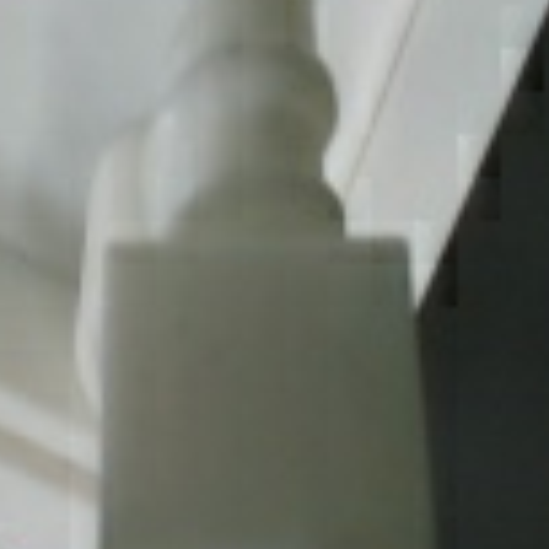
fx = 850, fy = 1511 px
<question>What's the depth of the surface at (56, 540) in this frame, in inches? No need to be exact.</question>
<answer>Roughly 8 inches.</answer>
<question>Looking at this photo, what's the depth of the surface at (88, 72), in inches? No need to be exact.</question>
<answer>Roughly 7 inches.</answer>
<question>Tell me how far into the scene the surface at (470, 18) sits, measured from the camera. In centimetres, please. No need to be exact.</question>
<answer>Roughly 15 centimetres.</answer>
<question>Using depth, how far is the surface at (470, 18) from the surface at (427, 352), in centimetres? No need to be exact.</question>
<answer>Roughly 8 centimetres.</answer>
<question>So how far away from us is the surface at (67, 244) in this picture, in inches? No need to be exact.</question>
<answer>Roughly 8 inches.</answer>
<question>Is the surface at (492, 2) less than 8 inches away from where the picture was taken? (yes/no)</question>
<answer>Yes.</answer>
